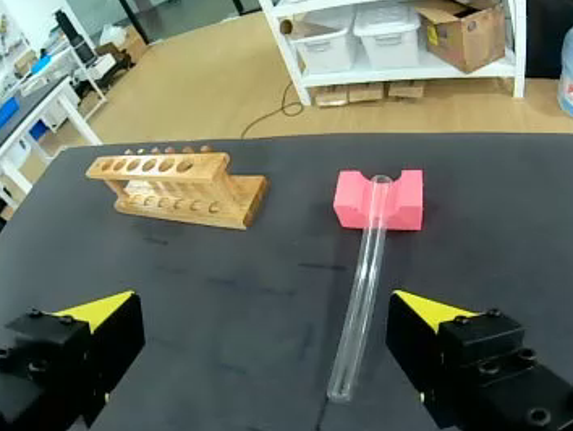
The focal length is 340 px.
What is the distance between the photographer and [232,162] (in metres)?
0.461

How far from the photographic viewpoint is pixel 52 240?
1.652 ft

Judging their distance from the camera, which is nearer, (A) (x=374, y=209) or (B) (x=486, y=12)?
(A) (x=374, y=209)

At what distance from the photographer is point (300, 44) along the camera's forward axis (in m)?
1.507

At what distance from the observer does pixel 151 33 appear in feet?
12.336

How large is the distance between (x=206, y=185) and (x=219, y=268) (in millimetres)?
108

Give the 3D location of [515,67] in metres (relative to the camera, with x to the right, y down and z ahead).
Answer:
(1.056, -0.636, 1.193)

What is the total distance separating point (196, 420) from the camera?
0.261 m

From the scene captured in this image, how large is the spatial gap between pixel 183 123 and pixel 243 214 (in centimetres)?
202.4

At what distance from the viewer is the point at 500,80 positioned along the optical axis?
4.554ft

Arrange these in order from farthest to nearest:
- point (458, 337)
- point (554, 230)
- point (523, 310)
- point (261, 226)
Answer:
1. point (261, 226)
2. point (554, 230)
3. point (523, 310)
4. point (458, 337)

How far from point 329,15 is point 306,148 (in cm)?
145.8

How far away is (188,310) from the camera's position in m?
0.337

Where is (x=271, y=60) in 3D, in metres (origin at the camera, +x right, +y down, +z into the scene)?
(-0.108, -1.115, 2.299)

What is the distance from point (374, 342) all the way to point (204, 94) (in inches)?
94.47

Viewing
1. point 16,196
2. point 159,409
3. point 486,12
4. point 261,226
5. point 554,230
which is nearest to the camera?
point 554,230

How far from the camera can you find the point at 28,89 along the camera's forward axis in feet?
8.685

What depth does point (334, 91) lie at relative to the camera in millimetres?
1719

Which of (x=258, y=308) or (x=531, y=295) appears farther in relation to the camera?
(x=258, y=308)

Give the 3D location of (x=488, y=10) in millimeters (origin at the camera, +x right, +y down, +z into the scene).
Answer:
(863, -826, 1059)

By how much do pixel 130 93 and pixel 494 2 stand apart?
3160 millimetres

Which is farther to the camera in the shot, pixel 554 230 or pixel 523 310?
pixel 554 230

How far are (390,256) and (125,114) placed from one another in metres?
2.990
